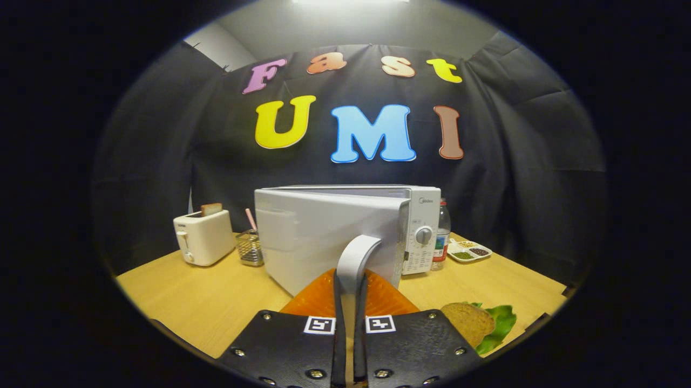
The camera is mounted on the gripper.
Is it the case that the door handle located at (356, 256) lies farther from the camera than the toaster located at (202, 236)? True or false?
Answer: false
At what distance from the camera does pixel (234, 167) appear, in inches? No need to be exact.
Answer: about 28 inches
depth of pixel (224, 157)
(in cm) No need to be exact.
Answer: about 71 centimetres
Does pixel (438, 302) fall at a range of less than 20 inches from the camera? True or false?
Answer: true
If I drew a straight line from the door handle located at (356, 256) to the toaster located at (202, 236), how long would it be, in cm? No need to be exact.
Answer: about 47 centimetres
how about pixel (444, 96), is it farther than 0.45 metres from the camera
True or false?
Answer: true
